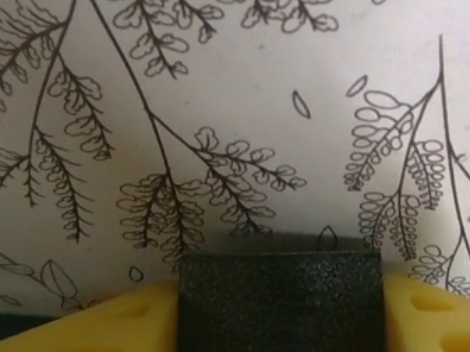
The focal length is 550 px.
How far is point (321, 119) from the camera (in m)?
0.07
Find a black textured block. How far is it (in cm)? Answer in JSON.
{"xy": [282, 333], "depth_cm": 8.0}
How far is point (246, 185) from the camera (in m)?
0.08
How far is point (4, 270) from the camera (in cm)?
10.3
